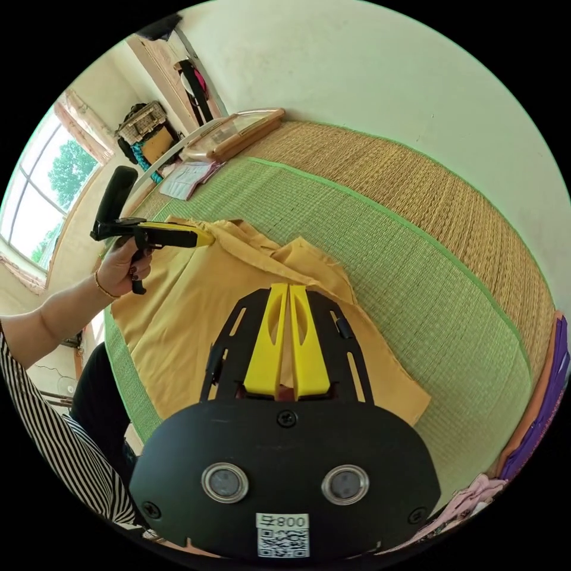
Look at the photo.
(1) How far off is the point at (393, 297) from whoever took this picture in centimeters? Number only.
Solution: 28.2
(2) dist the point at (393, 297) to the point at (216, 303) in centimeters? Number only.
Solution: 36.0
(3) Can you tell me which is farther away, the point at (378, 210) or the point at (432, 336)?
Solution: point at (378, 210)
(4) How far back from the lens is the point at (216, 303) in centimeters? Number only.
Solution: 34.0
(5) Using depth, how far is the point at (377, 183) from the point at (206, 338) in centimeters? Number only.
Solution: 57.9
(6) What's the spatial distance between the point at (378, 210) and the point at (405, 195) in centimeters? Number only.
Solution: 11.3
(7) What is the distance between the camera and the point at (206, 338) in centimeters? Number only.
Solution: 32.0
